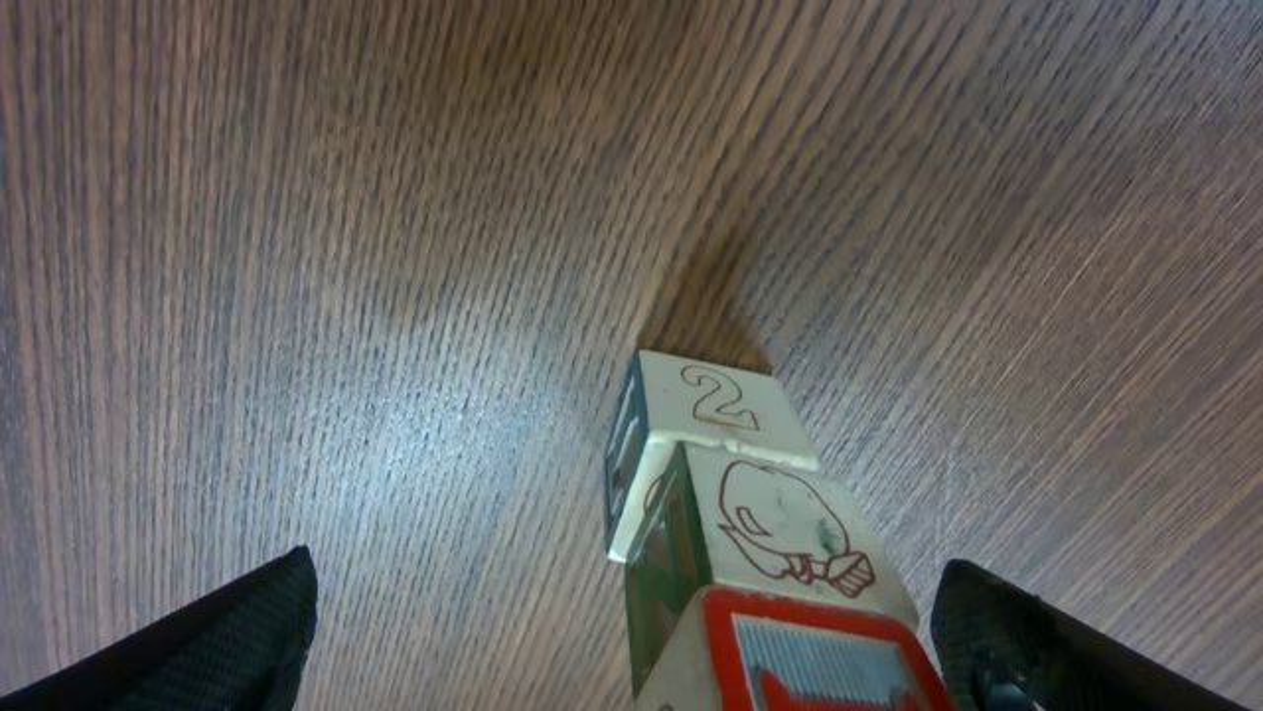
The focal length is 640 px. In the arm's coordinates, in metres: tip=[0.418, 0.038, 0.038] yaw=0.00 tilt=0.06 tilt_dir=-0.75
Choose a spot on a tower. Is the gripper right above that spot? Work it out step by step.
Tower: at (772, 524)
Going straight down, the gripper lands at: (623, 565)
Gap right in the image ≈ 0.021 m
Gap up in the image ≈ 0.012 m
Image right, in the arm's axes = (cos(yaw), sin(yaw)) = (cos(0.00), sin(0.00)) = (1.000, 0.000)
Image up, in the arm's axes = (-sin(yaw), cos(yaw)) = (0.000, 1.000)
Move = gap right × image right + gap up × image up = 0.021 × (1.000, 0.000) + 0.012 × (0.000, 1.000) = (0.021, 0.012) m
Goal = tip + move = (0.418, 0.038) + (0.021, 0.012) = (0.439, 0.050) m
Length of the move = √(0.021² + 0.012²) = 0.024 m
Lined up (within 0.02 m)? 0.024 ≥ 0.02, so no
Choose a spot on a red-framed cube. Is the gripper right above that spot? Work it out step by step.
Red-framed cube: at (821, 662)
Going straight down, the gripper lands at: (623, 565)
Gap right in the image ≈ 0.021 m
Gap up in the image ≈ 0.011 m (measured parallel to the ground, though from here the point appears below the landing spot)
Image right, in the arm's axes = (cos(yaw), sin(yaw)) = (cos(0.00), sin(0.00)) = (1.000, 0.000)
Image up, in the arm's axes = (-sin(yaw), cos(yaw)) = (0.000, 1.000)
Move = gap right × image right + gap up × image up = 0.021 × (1.000, 0.000) + 0.011 × (0.000, 1.000) = (0.021, 0.011) m
Goal = tip + move = (0.418, 0.038) + (0.021, 0.011) = (0.439, 0.049) m
Length of the move = √(0.021² + 0.011²) = 0.024 m
Lined up (within 0.02 m)? 0.024 ≥ 0.02, so no
